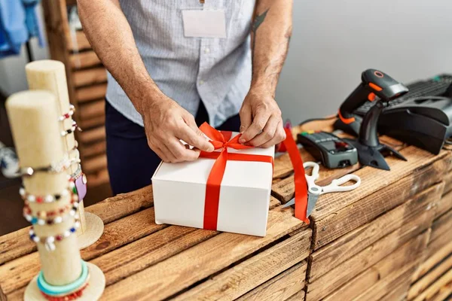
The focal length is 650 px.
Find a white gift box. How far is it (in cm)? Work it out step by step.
Location: (232, 199)
Edges: (154, 194), (270, 191)
Size in pixels = sqrt((270 - 154)^2 + (194 - 191)^2) = 116 px
Physical size ≈ 19.0 cm
Distance from the camera = focal length * physical size / size in pixels = 650 * 19.0 / 116 = 106.5 cm
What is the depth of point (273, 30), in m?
1.39
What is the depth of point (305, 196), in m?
1.19
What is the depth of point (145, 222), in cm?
111.7
